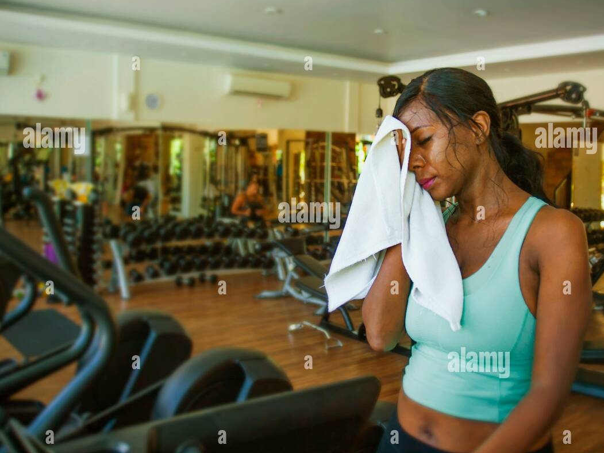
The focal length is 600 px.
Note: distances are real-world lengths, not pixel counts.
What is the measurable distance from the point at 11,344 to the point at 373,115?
56.6 inches

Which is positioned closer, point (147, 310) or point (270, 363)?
point (270, 363)

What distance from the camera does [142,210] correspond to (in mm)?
5590

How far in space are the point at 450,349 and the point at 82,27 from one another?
4.24 metres

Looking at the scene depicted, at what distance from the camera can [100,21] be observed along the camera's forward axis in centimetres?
452

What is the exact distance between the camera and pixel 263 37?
4941 mm

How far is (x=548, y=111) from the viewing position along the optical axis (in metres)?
1.64

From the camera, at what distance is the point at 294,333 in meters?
3.67

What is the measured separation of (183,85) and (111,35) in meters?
1.66

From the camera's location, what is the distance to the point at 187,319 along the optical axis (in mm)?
3830

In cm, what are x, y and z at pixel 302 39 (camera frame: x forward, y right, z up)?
(482, 0, 149)

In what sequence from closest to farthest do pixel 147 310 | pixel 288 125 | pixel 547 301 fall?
pixel 547 301 → pixel 147 310 → pixel 288 125

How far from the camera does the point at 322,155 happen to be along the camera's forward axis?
7.49 feet

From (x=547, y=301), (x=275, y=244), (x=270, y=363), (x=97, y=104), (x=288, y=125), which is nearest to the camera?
(x=547, y=301)

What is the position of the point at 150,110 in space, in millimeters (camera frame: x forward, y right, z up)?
(5418, -1356, 1044)

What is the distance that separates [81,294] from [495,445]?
51 cm

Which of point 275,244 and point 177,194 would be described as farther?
point 177,194

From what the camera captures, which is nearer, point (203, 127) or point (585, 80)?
point (585, 80)

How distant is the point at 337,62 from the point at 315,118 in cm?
198

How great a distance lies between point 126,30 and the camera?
4477 millimetres

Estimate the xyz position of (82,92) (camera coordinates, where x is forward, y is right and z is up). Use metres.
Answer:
(5.13, -1.86, 1.13)

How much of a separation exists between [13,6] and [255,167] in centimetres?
273

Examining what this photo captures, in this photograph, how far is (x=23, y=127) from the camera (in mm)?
4055
